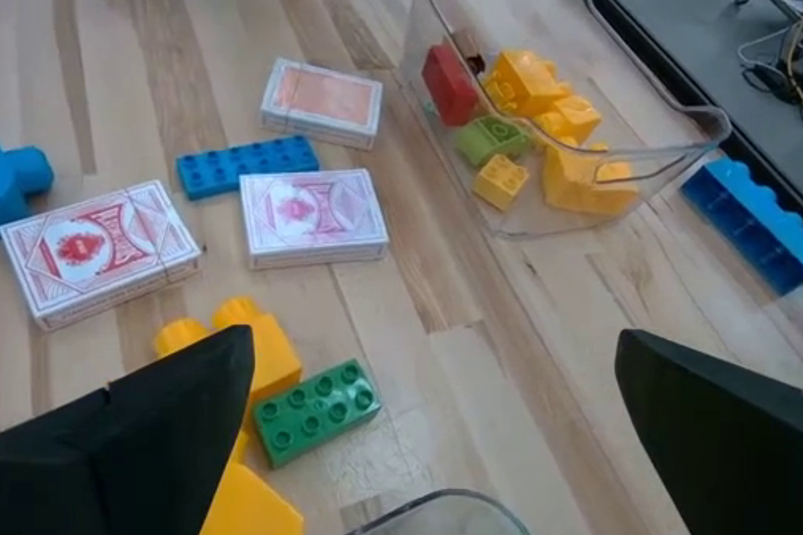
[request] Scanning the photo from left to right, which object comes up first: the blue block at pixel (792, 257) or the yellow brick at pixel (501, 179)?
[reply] the yellow brick
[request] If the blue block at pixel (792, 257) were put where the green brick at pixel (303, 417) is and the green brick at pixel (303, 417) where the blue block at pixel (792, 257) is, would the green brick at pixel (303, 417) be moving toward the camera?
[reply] no
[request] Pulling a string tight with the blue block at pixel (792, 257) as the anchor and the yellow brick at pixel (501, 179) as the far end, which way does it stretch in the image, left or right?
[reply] left
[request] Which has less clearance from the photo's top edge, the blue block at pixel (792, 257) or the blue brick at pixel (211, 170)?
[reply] the blue brick
